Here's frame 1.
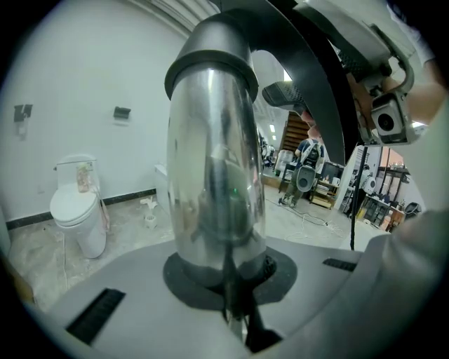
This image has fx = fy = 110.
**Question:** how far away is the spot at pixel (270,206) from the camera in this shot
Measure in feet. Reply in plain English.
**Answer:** The camera depth at the spot at pixel (270,206) is 6.1 feet.

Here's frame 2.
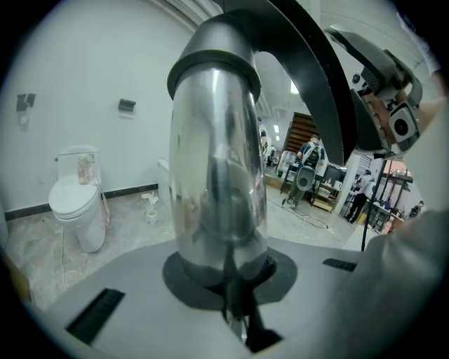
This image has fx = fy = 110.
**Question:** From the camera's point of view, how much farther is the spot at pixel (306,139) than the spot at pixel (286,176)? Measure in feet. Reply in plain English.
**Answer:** Measured from the camera, the spot at pixel (306,139) sits behind the spot at pixel (286,176) by 1.9 feet.

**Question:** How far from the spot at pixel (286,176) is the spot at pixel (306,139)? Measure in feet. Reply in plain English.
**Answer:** The direct distance between the spot at pixel (306,139) and the spot at pixel (286,176) works out to 6.7 feet.

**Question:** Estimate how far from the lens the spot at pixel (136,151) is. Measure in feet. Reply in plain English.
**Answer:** The z-distance from the camera to the spot at pixel (136,151) is 3.3 feet.

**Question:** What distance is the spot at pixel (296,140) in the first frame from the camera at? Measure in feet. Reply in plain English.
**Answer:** The picture puts the spot at pixel (296,140) in the first frame at a depth of 12.3 feet.

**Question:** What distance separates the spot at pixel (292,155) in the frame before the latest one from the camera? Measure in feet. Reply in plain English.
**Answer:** The distance from the camera to the spot at pixel (292,155) in the frame before the latest one is 12.3 feet.

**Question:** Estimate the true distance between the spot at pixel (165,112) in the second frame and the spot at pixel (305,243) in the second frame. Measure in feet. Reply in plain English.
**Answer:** A straight line from the spot at pixel (165,112) in the second frame to the spot at pixel (305,243) in the second frame would be 8.1 feet long.

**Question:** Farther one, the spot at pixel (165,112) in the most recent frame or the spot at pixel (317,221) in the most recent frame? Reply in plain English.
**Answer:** Given the spot at pixel (165,112) in the most recent frame and the spot at pixel (317,221) in the most recent frame, the farther one from the lens is the spot at pixel (317,221) in the most recent frame.

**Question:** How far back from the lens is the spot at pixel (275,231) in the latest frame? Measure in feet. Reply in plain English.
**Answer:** The z-distance from the camera to the spot at pixel (275,231) in the latest frame is 3.9 feet.

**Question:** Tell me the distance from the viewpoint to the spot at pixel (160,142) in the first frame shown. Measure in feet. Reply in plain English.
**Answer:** The picture puts the spot at pixel (160,142) in the first frame shown at a depth of 4.2 feet.

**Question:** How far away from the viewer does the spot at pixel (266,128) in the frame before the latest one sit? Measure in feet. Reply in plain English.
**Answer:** The range from the camera to the spot at pixel (266,128) in the frame before the latest one is 14.4 feet.

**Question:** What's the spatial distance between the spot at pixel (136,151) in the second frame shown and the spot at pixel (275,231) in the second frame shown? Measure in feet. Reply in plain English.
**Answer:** Going straight from the spot at pixel (136,151) in the second frame shown to the spot at pixel (275,231) in the second frame shown covers 6.4 feet.

